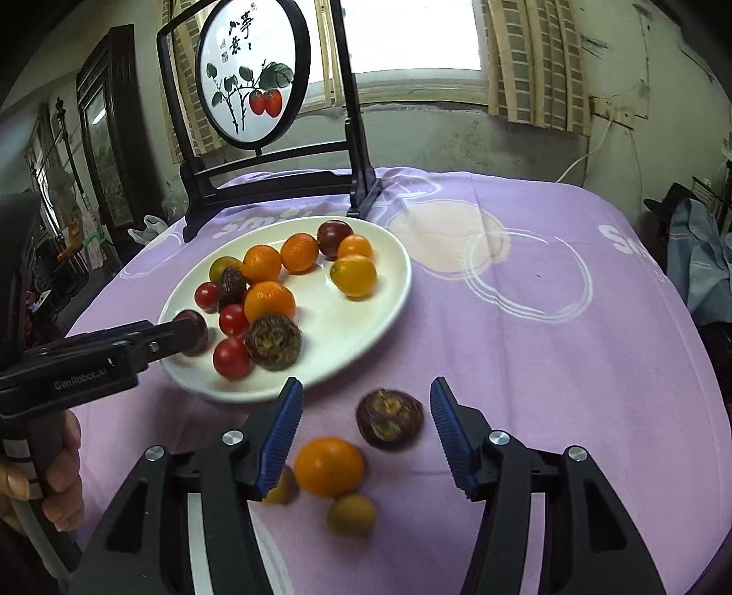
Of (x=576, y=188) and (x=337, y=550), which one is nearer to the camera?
(x=337, y=550)

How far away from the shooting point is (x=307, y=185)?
1.357 ft

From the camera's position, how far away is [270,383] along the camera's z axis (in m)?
0.200

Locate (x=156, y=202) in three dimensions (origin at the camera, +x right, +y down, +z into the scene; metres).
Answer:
(-1.198, -0.616, 1.176)

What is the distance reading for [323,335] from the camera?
0.757 ft

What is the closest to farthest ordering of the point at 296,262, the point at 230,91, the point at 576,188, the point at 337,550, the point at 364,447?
the point at 337,550
the point at 364,447
the point at 296,262
the point at 230,91
the point at 576,188

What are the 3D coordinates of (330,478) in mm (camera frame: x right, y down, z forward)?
(-20, 88, 130)

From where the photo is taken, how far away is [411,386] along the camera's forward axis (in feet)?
0.633

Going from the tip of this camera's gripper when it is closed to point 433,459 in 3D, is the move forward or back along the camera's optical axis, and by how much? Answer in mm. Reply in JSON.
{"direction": "forward", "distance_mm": 24}

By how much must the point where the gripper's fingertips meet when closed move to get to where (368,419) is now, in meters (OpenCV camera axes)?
(0.000, 0.028, 0.033)

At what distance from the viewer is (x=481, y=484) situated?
0.057 meters

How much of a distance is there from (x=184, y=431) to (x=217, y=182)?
1.315 meters

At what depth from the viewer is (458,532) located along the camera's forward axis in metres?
0.117

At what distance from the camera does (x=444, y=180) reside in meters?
0.435

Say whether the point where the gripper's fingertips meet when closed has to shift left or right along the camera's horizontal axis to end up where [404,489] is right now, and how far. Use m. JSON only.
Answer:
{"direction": "right", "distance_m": 0.021}

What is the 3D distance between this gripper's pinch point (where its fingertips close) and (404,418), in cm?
4.5

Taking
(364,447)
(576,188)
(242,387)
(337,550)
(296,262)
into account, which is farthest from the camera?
(576,188)

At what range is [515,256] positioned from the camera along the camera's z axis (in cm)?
27.2

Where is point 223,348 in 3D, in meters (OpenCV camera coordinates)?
(-0.110, 0.028, 0.194)

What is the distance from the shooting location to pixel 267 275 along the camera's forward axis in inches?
10.47

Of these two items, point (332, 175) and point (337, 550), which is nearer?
point (337, 550)

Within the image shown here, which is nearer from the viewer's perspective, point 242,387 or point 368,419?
point 368,419

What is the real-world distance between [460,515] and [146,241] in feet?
4.617

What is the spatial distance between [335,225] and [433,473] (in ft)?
0.830

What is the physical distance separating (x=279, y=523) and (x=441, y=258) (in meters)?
0.277

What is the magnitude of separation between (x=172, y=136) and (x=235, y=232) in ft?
3.170

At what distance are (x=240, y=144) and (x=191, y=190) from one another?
0.147m
